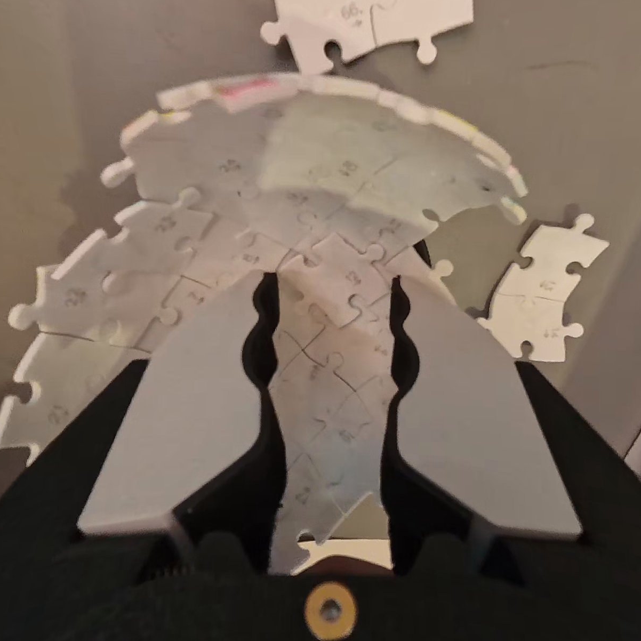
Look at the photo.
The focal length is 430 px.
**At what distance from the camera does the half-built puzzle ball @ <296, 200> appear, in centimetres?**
Approximately 12.0 centimetres.

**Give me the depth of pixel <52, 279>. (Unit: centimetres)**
I'd say 9.9 centimetres.

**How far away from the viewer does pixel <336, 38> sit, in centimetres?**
Looks like 12.4 centimetres.

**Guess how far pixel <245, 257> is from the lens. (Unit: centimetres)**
I'd estimate 13.5 centimetres.

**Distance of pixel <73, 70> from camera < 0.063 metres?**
Nope.

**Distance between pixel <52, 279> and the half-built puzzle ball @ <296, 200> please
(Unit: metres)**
Looks like 0.062 metres.

